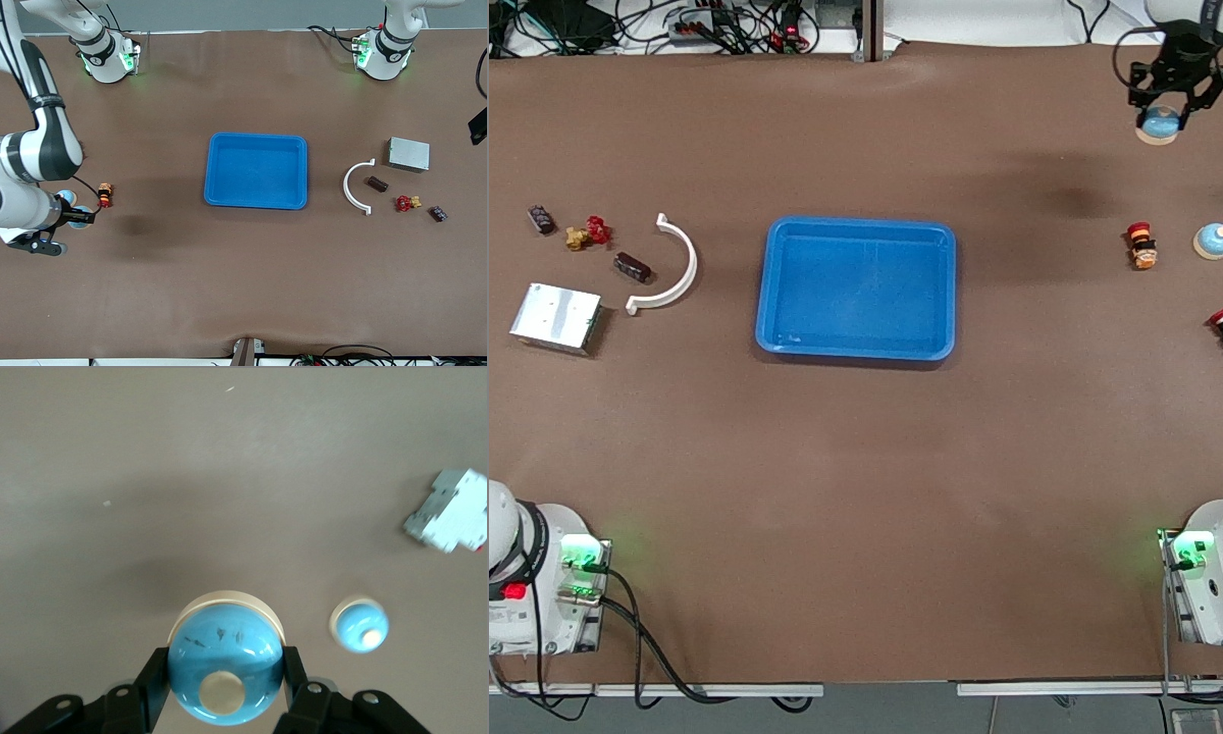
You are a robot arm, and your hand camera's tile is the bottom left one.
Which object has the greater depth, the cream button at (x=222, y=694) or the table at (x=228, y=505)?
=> It's the table.
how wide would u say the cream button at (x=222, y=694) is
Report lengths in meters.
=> Somewhere near 0.019 meters.
